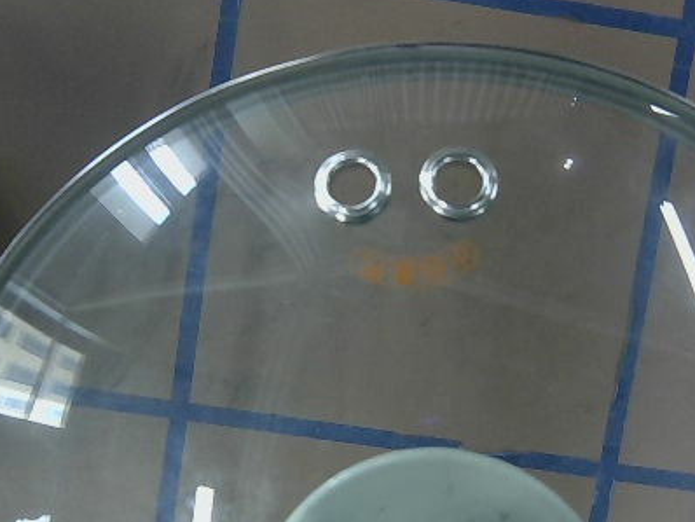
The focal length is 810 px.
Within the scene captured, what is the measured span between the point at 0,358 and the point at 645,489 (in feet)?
1.170

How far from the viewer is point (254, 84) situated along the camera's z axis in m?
0.192

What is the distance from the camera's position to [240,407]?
1.238ft

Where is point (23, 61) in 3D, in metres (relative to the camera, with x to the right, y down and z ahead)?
(-0.164, -0.101, 0.421)

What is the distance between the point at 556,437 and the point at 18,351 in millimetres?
306

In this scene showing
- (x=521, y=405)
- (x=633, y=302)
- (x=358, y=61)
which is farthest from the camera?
(x=521, y=405)

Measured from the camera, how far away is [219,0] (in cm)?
41.9

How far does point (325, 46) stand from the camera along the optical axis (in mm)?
421

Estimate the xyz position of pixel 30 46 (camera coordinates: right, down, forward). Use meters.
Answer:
(-0.160, -0.109, 0.421)

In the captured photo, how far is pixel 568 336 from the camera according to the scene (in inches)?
15.01

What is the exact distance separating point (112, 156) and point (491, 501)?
120 millimetres

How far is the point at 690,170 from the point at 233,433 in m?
0.250

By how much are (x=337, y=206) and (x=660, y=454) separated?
29.9cm

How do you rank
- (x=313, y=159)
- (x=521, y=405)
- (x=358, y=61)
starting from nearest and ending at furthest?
(x=358, y=61)
(x=313, y=159)
(x=521, y=405)

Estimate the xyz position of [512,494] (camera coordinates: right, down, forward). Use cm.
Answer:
(3.1, 4.4, 14.9)

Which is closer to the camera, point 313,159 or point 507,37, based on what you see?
point 313,159

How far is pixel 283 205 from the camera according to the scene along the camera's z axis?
222 millimetres

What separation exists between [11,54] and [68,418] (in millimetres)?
263

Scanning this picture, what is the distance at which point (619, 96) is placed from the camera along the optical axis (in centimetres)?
18.5

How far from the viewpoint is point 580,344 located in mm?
391

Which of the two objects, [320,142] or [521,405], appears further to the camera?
[521,405]

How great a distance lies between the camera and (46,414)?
0.218m
